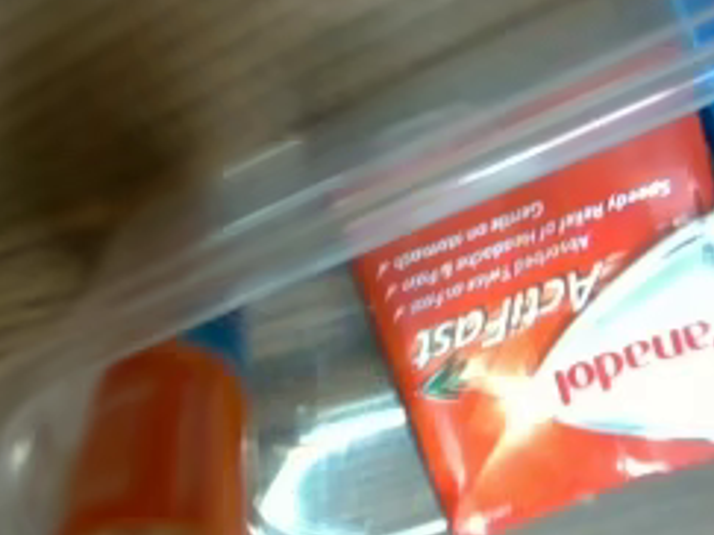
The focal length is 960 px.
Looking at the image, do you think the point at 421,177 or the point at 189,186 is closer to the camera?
the point at 421,177

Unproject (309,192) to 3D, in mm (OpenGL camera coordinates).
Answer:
(-12, 17, -225)

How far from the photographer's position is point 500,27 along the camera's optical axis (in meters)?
0.222

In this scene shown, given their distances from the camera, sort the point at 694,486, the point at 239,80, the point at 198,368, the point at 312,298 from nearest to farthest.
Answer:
the point at 198,368 → the point at 239,80 → the point at 312,298 → the point at 694,486

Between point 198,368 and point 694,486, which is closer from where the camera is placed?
point 198,368

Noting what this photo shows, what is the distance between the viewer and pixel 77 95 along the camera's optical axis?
21.3 centimetres

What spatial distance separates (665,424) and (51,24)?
0.519 feet

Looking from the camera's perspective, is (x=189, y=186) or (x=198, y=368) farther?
(x=189, y=186)

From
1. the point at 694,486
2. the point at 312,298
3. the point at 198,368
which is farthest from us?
the point at 694,486

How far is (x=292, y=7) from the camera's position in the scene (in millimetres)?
214

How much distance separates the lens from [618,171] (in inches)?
7.87

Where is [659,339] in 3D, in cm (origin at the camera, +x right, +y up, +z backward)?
(5.9, -1.5, -21.2)

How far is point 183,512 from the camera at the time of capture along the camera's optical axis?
10.8 cm

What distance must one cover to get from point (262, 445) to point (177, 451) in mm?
131

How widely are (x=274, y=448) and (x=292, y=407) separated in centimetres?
1.3

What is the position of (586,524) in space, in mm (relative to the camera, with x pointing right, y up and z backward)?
(58, -68, -270)

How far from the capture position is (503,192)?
197 mm

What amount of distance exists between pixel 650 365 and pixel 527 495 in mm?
37

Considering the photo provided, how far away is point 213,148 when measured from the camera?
22.1cm

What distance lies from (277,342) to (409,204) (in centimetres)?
6.2

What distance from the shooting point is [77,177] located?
0.219 meters

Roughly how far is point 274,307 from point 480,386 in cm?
5.5

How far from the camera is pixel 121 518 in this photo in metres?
0.104
